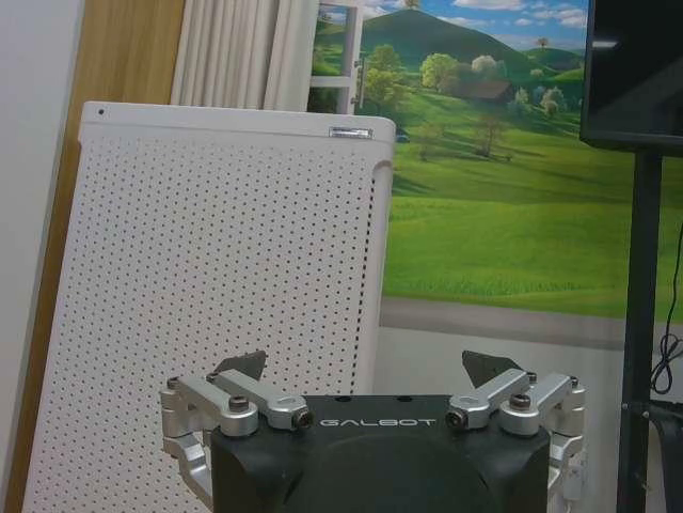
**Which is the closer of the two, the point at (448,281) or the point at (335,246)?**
point at (335,246)

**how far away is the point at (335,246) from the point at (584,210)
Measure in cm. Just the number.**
81.6

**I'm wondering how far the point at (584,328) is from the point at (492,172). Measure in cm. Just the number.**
48.2

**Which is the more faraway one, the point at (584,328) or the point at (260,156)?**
point at (584,328)

